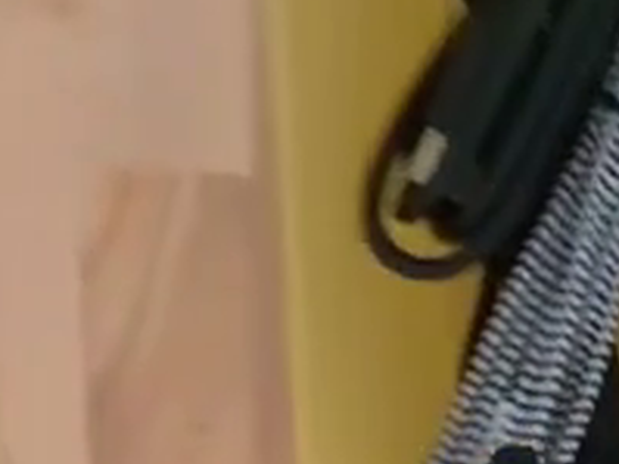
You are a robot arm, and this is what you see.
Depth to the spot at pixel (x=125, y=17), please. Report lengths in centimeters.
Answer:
Approx. 25 cm.
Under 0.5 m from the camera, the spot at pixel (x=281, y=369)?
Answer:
Yes.
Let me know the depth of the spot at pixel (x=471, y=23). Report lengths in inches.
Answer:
Approx. 7 in.
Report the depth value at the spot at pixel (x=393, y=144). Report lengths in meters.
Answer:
Approx. 0.22 m.
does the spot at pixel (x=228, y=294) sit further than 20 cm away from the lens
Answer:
Yes.
